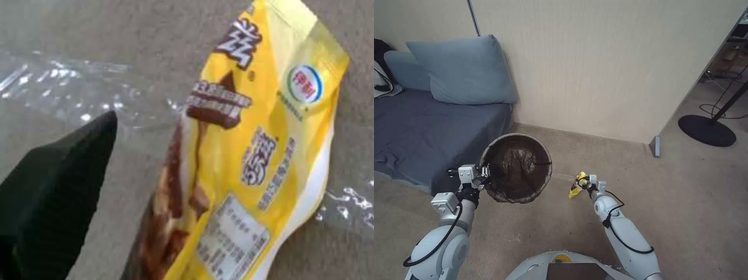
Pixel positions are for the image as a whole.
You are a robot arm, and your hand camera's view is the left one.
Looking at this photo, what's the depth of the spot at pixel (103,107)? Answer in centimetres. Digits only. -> 21.6
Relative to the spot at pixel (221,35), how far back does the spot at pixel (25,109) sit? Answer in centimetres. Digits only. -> 3.3
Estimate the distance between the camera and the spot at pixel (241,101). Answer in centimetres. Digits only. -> 15.2
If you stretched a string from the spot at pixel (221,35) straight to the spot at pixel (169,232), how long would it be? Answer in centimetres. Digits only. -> 10.5
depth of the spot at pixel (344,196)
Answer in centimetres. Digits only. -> 15.4
